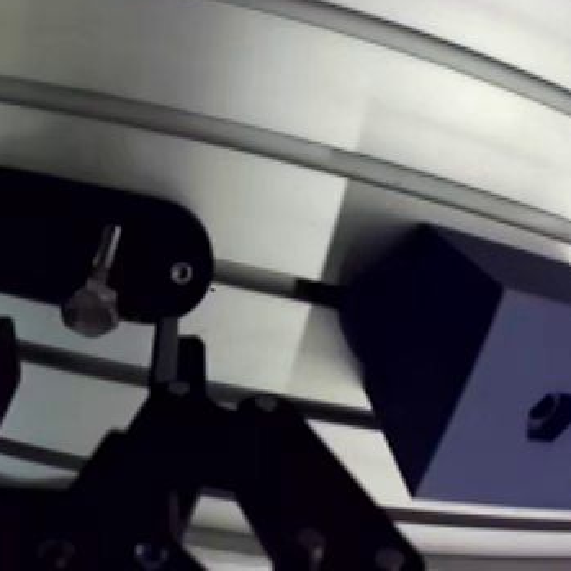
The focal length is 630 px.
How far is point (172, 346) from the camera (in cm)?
15.6
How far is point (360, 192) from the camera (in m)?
0.22
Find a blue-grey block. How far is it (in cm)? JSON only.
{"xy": [486, 332], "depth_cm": 16.5}
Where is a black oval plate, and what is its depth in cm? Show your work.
Position in the image: (22, 254)
Edge pixels: (60, 303), (86, 183)
Size in pixels = sqrt((86 - 60)**2 + (303 - 183)**2) = 123 px
True size ~ 4.4 cm
Distance from the camera = focal length * true size / size in pixels = 630 * 4.4 / 123 = 22.5 cm
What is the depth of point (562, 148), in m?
0.21
